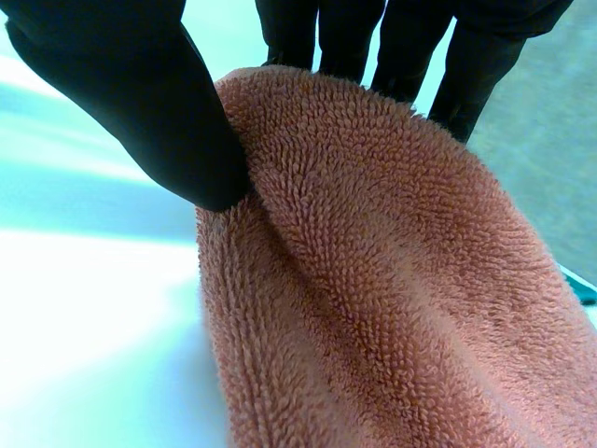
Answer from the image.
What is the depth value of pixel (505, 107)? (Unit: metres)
0.699
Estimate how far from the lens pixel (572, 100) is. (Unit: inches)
23.7
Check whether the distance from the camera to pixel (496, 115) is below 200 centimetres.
yes
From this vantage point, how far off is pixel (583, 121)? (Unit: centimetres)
58.4
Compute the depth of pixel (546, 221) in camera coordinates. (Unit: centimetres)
60.8
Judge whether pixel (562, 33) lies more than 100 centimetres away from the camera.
no
